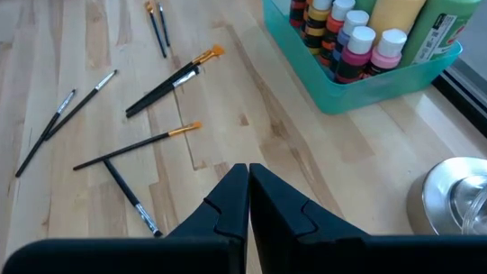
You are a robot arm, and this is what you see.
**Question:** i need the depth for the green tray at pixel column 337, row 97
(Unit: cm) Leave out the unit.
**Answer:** 35.9

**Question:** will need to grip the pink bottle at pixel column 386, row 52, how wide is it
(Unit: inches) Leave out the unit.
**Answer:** 1.3

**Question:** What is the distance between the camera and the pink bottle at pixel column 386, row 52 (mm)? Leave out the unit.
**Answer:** 333

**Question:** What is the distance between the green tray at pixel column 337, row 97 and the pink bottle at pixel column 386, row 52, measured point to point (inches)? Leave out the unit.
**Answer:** 2.9

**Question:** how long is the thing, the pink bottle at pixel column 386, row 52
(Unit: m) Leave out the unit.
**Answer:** 0.051

